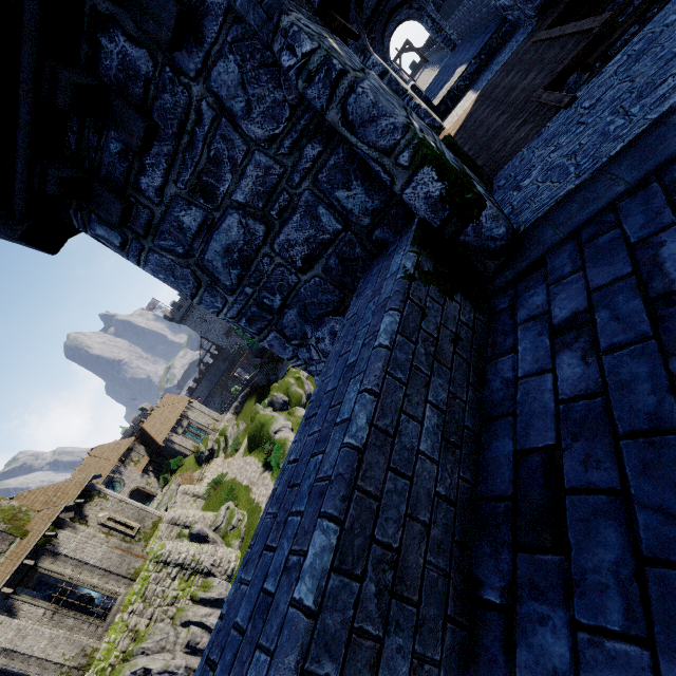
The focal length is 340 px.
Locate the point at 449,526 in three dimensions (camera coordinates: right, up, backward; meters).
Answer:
(0.68, -1.15, -2.06)

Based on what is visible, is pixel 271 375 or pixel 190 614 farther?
pixel 271 375

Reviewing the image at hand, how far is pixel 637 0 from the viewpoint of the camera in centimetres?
762

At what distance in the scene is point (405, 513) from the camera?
1.93m

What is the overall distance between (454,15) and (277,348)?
57.9ft

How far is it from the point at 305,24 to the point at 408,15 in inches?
1098

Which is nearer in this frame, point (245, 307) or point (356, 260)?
point (356, 260)

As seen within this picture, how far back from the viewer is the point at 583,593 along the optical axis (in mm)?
1530

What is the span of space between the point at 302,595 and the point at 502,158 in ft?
19.2

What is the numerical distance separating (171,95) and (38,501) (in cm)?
2903

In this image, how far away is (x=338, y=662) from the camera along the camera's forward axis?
1.46 meters

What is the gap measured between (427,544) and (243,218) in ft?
11.9

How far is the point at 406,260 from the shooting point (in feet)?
9.87

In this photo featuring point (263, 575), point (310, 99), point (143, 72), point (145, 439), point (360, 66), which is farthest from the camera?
point (145, 439)

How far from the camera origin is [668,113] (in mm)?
2770

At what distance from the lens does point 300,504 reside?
6.63 ft

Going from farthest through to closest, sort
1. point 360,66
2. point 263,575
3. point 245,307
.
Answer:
point 245,307, point 360,66, point 263,575

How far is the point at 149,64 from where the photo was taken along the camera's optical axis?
3137mm

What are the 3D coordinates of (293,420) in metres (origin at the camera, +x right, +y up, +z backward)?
(-4.34, -8.02, -32.69)

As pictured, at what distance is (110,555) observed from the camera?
19.7m

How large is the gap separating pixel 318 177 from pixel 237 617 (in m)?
3.63

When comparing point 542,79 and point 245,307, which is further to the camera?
point 542,79

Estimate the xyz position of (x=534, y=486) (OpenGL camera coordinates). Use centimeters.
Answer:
(117, -88, -201)
